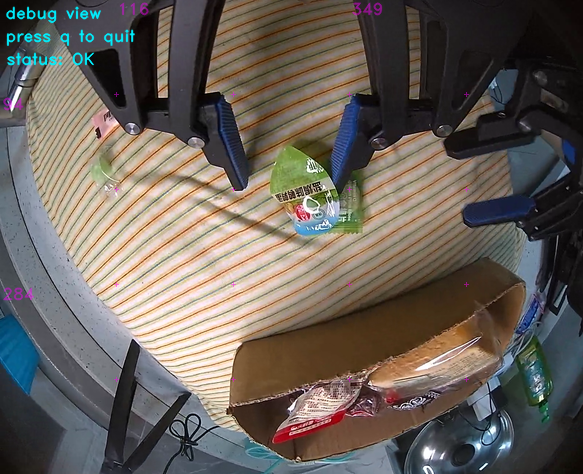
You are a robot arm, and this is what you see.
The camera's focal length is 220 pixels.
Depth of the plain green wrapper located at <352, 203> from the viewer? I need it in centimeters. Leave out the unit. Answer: 13.3
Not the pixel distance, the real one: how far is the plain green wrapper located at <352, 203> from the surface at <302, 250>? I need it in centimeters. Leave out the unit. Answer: 4.4
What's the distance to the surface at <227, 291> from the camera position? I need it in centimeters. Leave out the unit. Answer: 15.2
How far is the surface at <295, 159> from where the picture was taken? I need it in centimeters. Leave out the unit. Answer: 11.7
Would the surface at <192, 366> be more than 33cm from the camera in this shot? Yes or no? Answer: no
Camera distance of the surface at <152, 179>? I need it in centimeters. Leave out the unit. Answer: 12.2
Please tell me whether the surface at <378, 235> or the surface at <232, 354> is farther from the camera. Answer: surface at <232, 354>
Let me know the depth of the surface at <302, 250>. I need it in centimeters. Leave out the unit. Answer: 14.5
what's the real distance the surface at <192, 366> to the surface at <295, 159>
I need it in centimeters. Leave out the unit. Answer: 20.6
